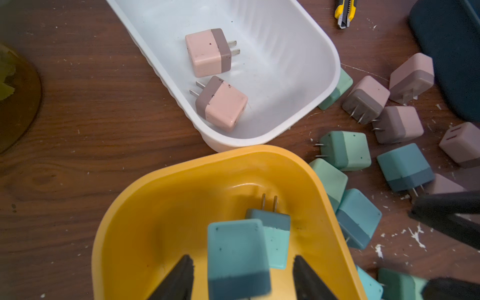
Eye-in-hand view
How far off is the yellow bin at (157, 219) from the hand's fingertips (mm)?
About 101 millimeters
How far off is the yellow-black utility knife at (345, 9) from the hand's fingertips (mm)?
About 379 millimeters
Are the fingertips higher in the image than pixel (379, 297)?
Yes
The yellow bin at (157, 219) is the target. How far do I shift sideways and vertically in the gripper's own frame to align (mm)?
Left: 78 millimeters, down: 28 millimeters
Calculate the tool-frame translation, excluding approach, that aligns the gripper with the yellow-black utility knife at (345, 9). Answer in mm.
Right: 173 millimeters, up: 174 millimeters
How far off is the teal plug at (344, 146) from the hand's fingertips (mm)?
About 169 millimeters
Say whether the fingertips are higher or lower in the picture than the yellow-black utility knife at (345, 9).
Lower
